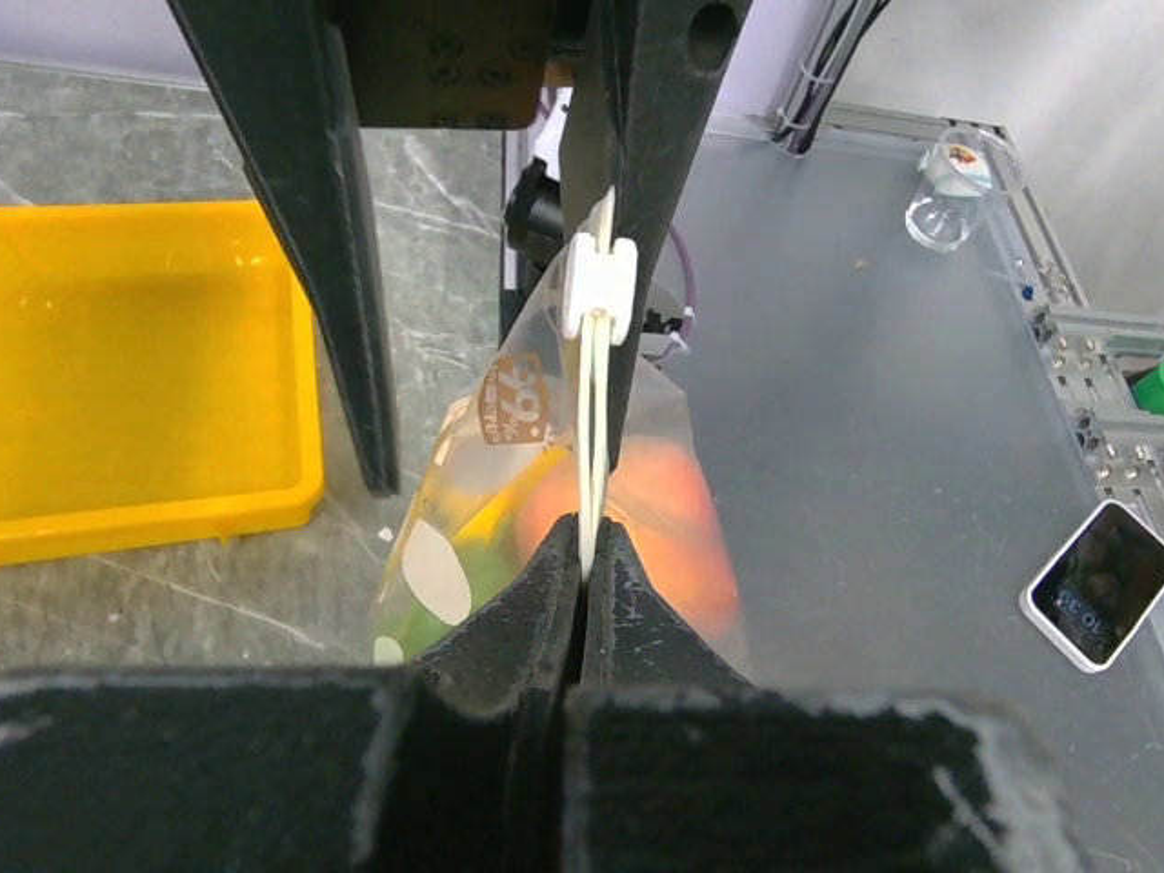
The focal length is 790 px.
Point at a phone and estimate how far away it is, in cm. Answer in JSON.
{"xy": [1092, 595], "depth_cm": 59.9}
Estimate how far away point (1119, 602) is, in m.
0.601
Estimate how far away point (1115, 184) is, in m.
1.247
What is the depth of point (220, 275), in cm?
58.9
